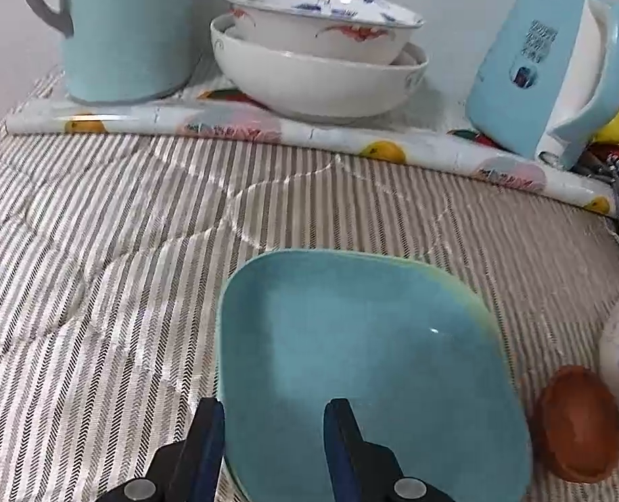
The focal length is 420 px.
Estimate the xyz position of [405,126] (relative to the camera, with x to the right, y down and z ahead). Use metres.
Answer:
(0.091, -0.118, 0.373)

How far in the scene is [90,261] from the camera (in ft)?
0.761

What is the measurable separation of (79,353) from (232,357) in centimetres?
9.1

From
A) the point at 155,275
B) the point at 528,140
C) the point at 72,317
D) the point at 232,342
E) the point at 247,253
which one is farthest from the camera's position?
the point at 528,140

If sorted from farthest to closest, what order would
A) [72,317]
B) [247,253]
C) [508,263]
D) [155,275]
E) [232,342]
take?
1. [508,263]
2. [247,253]
3. [155,275]
4. [72,317]
5. [232,342]

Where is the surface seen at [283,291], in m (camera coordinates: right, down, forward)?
(-0.013, 0.020, 0.209)

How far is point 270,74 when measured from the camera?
29.2 centimetres

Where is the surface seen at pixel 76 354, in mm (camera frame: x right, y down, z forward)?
(-124, 53, 192)

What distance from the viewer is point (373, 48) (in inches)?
11.67

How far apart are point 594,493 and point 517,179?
0.879 feet

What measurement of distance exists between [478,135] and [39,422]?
0.459 metres

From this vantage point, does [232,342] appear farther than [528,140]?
No

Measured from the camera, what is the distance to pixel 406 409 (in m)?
0.185

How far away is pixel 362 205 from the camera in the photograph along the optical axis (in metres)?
0.303

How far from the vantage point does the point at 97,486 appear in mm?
150

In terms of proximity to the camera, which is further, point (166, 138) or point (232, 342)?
point (166, 138)

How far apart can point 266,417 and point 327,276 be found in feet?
0.263

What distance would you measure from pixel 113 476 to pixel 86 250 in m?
0.144

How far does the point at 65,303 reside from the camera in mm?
210

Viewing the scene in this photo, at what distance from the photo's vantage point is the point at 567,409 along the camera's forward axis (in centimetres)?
20.4

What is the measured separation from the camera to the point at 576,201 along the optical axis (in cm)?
35.9

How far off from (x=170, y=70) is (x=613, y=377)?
0.431 metres
